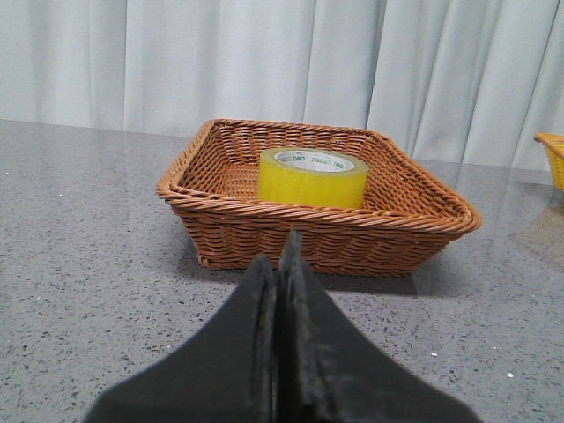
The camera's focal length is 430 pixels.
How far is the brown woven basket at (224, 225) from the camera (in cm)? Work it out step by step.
Actual size ≈ 23.8 cm
Edges: (157, 190), (471, 205)
Apparent size = √((471 - 157)² + (205 - 190)²) = 314 px
Distance from the camera = focal length × actual size / apparent size = 430 × 23.8 / 314 = 32.6 cm
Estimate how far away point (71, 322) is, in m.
0.263
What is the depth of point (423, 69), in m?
0.752
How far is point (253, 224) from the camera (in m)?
0.298
